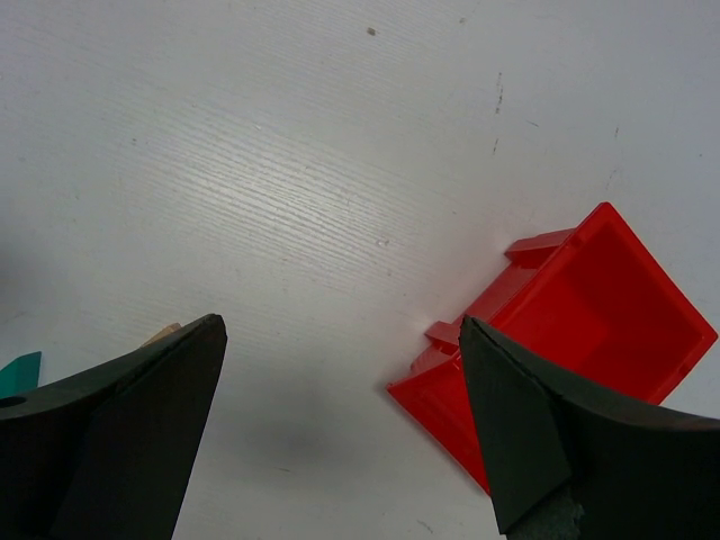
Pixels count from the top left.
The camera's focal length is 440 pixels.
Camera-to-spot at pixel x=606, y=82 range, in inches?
14.1
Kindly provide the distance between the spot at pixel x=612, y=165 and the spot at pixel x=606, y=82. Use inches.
2.7
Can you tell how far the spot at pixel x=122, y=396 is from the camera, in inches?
3.4
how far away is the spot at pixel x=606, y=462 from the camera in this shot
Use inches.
2.4
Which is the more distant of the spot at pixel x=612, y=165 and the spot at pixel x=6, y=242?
spot at pixel x=612, y=165
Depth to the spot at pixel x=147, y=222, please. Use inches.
11.7
